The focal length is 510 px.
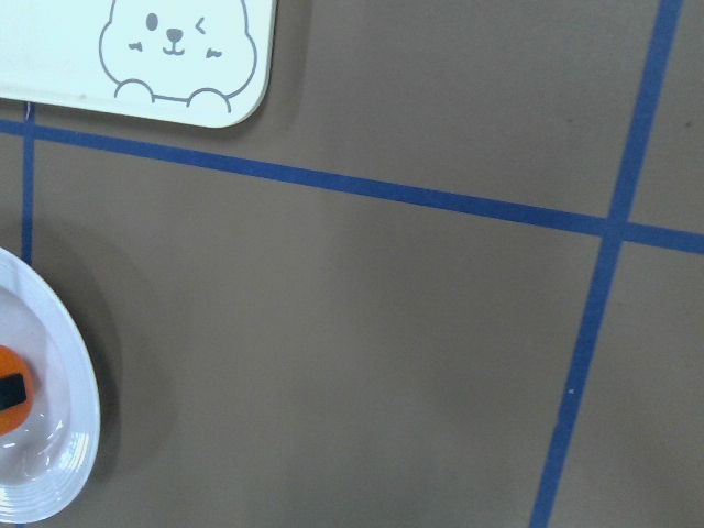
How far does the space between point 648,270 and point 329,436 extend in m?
0.213

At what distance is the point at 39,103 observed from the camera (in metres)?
0.361

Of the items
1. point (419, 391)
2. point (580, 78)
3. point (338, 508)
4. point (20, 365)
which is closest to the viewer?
point (580, 78)

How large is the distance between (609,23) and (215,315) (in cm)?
28.6

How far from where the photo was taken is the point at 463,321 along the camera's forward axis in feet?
0.971

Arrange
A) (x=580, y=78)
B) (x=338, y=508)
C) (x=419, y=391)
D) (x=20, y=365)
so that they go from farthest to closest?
(x=20, y=365) → (x=338, y=508) → (x=419, y=391) → (x=580, y=78)

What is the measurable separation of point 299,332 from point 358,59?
0.557 feet

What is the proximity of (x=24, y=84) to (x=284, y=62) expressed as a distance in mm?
198

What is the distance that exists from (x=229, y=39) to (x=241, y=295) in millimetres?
161

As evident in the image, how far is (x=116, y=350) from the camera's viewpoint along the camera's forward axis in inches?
14.75

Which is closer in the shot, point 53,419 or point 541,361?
point 541,361

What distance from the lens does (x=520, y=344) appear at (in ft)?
0.946

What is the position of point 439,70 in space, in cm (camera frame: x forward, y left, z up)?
(27.9, -4.7, 10.5)

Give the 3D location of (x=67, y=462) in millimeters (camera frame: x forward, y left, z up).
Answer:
(363, 205, -144)

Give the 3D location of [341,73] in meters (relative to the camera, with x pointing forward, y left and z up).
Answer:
(0.295, 0.007, 0.110)

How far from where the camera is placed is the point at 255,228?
1.071 feet

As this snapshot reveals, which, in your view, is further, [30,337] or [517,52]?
[30,337]

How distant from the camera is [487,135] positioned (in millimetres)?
277

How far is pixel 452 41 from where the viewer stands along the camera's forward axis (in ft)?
0.901

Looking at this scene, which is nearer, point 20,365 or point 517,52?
point 517,52

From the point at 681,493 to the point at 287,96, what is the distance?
12.43 inches

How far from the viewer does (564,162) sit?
26.8cm

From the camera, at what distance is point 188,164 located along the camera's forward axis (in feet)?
1.095
